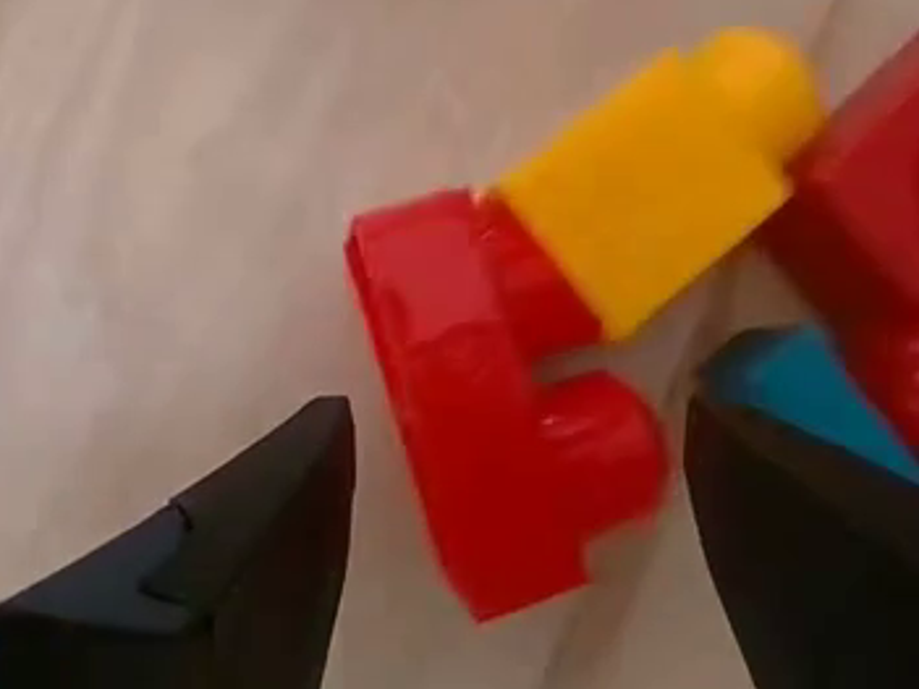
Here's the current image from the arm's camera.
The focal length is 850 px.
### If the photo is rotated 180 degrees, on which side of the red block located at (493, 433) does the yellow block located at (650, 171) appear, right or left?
left

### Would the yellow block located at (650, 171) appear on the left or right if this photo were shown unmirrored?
right

